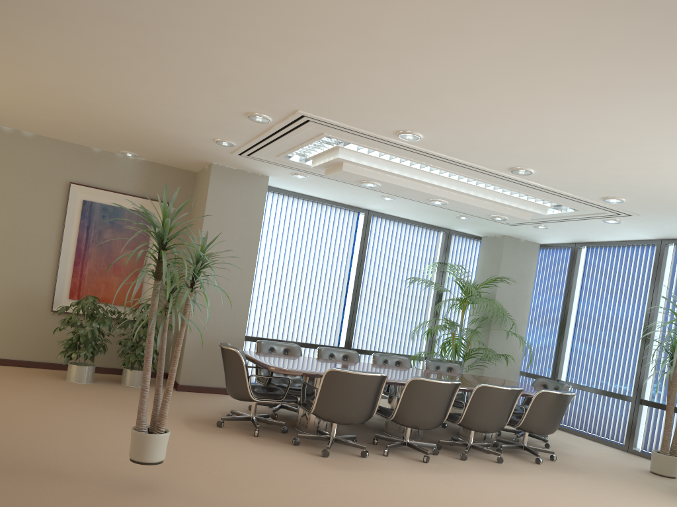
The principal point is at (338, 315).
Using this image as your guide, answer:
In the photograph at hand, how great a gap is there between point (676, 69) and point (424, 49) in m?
1.43

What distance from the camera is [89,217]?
25.8ft

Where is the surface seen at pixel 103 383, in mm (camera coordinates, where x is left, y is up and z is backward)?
(3000, -867, -7441)

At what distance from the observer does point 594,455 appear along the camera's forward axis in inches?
301

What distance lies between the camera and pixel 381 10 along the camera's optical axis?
315cm

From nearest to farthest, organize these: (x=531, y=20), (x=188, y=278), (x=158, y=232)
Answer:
1. (x=531, y=20)
2. (x=158, y=232)
3. (x=188, y=278)

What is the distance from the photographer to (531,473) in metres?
6.11

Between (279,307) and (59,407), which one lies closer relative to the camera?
(59,407)

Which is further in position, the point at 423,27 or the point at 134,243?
the point at 134,243

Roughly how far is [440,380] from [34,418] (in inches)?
150

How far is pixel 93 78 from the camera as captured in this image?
4996 mm

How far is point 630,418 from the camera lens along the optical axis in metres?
8.25

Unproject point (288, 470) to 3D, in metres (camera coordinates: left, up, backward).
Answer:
(0.42, -1.30, -4.88)

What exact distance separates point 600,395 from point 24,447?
25.7ft

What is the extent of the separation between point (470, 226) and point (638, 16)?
6740 mm

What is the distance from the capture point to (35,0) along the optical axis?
3668 millimetres

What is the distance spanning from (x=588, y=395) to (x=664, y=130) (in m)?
5.69

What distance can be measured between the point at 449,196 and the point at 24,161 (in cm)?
544

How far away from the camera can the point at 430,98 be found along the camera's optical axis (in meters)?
4.29

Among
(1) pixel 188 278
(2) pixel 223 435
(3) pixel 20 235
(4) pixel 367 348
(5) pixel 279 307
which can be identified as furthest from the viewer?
(4) pixel 367 348

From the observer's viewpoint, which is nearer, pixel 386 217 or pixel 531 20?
pixel 531 20

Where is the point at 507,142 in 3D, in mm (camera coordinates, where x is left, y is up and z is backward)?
(-1454, 1493, -5019)

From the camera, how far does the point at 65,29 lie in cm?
405
